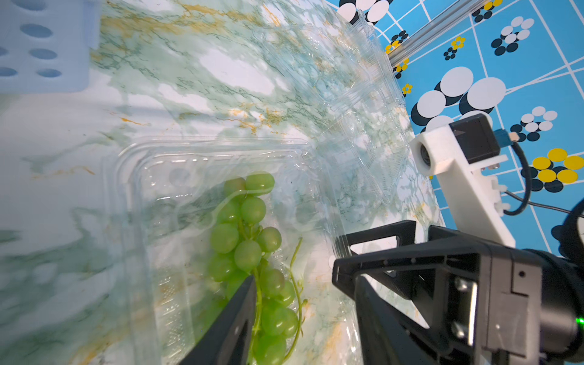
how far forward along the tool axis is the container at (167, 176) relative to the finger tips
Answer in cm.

Roughly 7.3 centimetres ahead of the tips.

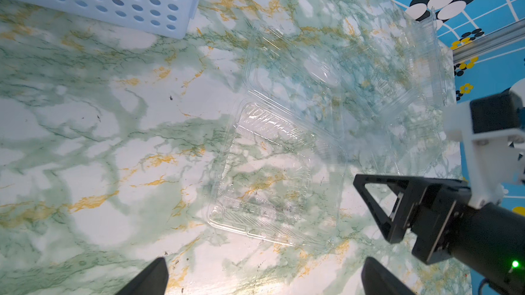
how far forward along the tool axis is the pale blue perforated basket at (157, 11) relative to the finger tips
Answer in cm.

Roughly 16.6 centimetres ahead of the tips.

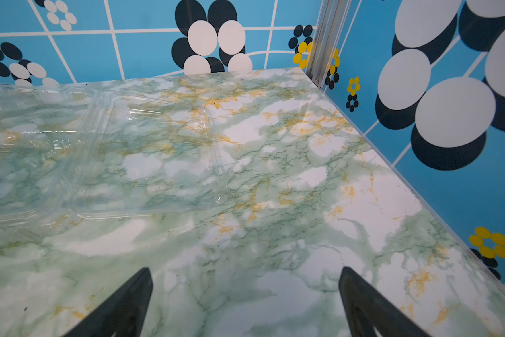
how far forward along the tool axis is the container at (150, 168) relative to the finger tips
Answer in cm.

Roughly 14.4 centimetres ahead of the tips.

